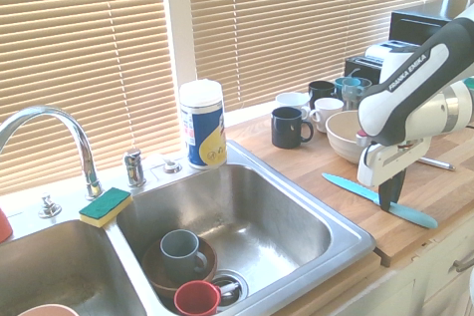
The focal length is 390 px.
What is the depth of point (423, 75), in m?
0.525
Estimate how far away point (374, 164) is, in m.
0.726
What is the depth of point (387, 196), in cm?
81.0
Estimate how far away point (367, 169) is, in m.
0.735
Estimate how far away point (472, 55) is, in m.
0.466
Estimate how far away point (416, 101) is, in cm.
54.4
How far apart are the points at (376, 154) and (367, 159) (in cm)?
2.0
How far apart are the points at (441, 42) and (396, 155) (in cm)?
33.0
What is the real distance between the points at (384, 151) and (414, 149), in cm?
10.9
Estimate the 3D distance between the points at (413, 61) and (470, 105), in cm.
16.0
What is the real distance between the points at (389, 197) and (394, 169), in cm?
7.4
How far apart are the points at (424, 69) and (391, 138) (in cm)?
12.8
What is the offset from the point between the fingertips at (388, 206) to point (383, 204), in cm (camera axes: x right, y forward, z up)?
-1.6, -1.4, 0.8
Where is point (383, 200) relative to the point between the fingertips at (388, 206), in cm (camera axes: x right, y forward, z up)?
-1.9, -2.0, 1.7
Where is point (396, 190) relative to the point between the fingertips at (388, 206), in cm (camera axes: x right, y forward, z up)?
0.9, -1.8, 3.8
